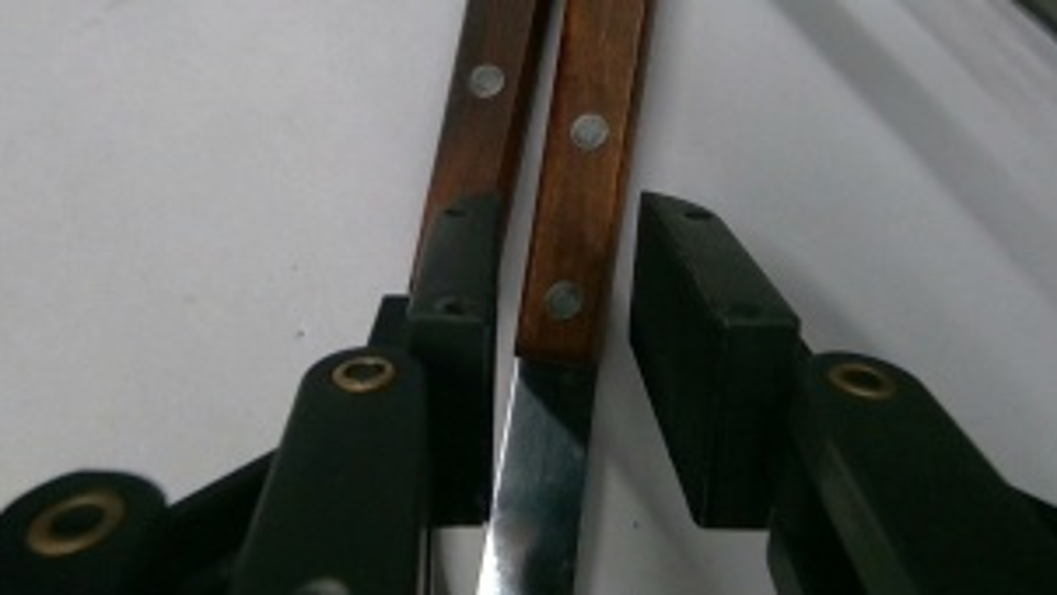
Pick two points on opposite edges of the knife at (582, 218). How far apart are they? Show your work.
Physical size ≈ 1.3 cm
Opposite edges: (537, 212), (617, 224)
Size in pixels = √((617 − 537)² + (224 − 212)²) = 81 px
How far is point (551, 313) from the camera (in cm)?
11.5
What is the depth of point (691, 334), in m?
0.077
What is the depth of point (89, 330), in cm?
13.9
